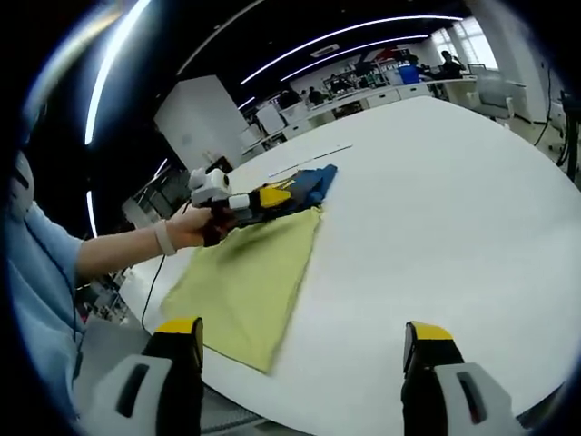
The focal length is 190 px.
Is the point at (201,115) at a shallower depth than the point at (230,193)? Answer yes or no.
No.

distance from camera to the point at (314,130), in cm? No need to be exact. Say it as you would aloud.
Ninety-eight centimetres.

Need depth of the point at (253,304) from the camera. I need it in cm. No need to be exact. Say it as you would aloud.
Twenty-one centimetres.

From this vantage point, how far off is the point at (291,242), in cm? No need to be exact. Say it as you would aloud.
Twenty-seven centimetres.

How far is the point at (238,197) from where the picture was taken, in cm? No need to be exact. Say it as you would aloud.
Thirty centimetres.

Depth estimate for the point at (351,128), please. I need it in cm. No need to be exact. Say it as you would aloud.
Sixty-four centimetres.

How far off is the point at (238,197) from the point at (351,128), in cm? No need to be exact. Say it as you would aloud.
Fifty-seven centimetres.

